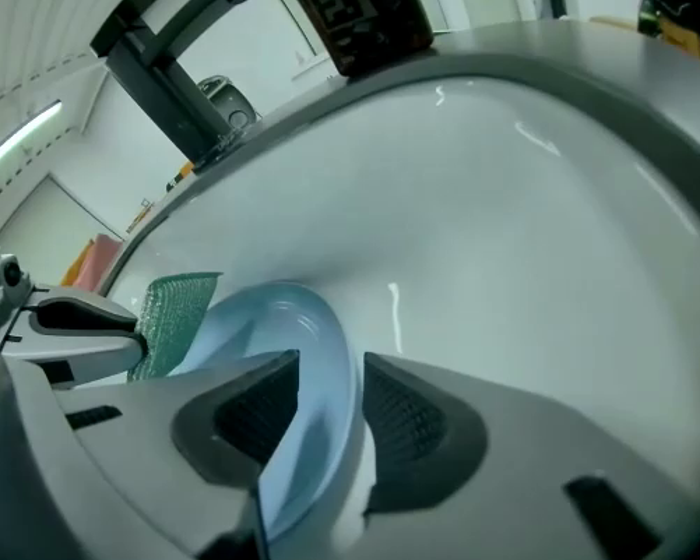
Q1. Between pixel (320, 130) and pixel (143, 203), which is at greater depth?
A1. Pixel (143, 203).

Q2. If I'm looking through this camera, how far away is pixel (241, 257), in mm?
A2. 200 mm.

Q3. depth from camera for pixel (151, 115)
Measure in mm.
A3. 105 mm.

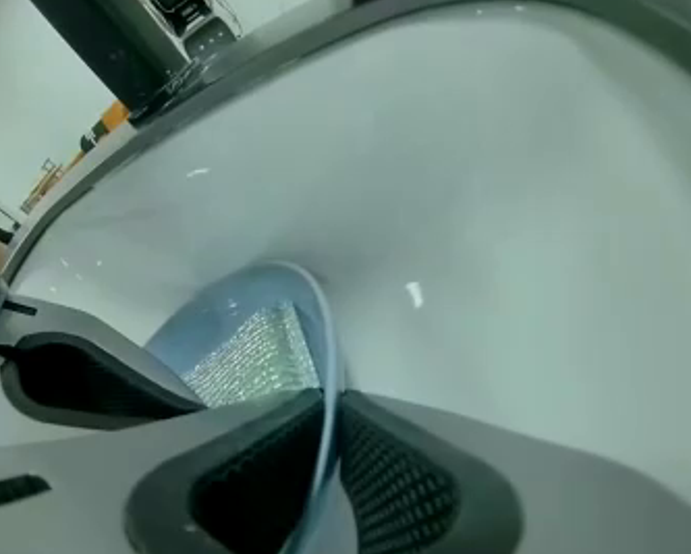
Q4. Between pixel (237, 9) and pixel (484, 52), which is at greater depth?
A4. Pixel (237, 9).

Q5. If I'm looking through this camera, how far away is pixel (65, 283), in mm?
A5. 250 mm.

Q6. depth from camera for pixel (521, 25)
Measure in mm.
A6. 79 mm.

